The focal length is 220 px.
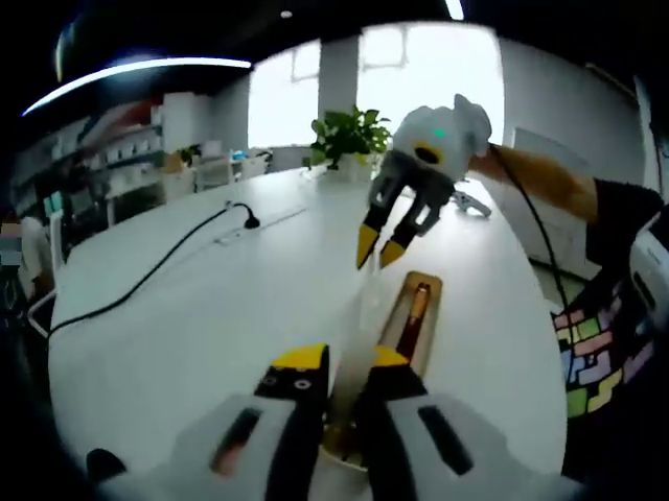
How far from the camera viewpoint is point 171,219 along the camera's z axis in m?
0.514

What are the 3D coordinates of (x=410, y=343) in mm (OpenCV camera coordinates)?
(67, 94, 190)

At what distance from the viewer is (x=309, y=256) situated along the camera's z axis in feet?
1.180

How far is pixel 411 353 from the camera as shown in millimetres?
182

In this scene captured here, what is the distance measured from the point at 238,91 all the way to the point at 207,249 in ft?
15.111

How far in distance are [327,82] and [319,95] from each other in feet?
0.741

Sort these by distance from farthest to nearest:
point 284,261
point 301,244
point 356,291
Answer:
point 301,244 → point 284,261 → point 356,291

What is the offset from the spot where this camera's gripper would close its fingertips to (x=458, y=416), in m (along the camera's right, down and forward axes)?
(0.039, 0.003, -0.079)

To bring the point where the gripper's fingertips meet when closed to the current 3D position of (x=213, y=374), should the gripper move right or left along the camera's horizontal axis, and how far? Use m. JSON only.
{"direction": "left", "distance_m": 0.115}

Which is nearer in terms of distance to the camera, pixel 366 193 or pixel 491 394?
pixel 491 394

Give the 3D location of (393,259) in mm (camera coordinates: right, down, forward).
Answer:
(54, 13, 222)

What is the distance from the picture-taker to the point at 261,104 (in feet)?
10.180

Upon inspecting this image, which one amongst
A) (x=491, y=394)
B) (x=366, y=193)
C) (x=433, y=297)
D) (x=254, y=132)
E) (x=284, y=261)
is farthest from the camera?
(x=254, y=132)

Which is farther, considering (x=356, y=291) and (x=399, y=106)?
(x=399, y=106)

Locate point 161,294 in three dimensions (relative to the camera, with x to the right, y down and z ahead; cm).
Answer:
(-26.3, 7.0, 23.4)

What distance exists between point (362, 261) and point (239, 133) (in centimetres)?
449.8

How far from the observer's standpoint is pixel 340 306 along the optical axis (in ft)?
0.831

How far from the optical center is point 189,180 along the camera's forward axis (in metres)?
2.107

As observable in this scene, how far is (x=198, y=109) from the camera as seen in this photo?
10.763 feet

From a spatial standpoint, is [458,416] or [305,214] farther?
[305,214]

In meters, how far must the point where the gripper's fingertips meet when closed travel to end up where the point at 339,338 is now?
0.095

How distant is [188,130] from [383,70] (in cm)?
394.8

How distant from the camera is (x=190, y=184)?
7.026 ft

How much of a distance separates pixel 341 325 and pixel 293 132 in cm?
344.1

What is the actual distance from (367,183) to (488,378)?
0.880 m

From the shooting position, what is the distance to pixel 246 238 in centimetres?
41.1

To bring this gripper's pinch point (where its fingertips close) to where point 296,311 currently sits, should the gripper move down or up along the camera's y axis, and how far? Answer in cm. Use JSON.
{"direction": "down", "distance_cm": 2.4}
